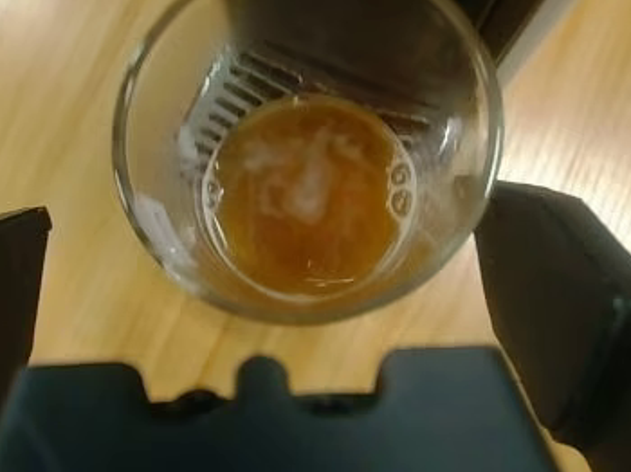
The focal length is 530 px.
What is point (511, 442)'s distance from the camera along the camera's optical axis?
0.167 feet

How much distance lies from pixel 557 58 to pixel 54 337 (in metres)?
0.224

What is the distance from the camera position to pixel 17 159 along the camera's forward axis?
213 millimetres

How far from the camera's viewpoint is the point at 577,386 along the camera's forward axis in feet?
0.280

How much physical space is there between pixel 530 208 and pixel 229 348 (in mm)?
131

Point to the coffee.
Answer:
(307, 195)

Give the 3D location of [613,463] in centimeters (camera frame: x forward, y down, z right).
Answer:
(8.6, 3.5, 4.5)

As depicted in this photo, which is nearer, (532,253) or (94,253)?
(532,253)

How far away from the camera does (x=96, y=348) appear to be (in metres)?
0.201

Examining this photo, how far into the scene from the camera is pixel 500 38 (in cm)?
12.7

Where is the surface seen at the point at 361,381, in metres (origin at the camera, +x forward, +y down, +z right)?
(0.201, 0.054, 0.017)

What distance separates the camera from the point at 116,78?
21.8cm

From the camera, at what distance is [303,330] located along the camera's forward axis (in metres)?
0.203

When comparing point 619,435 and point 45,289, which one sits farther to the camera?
point 45,289

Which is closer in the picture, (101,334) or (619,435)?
(619,435)

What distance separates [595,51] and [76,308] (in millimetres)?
225

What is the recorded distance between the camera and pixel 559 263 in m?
0.092

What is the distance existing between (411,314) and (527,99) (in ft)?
0.305
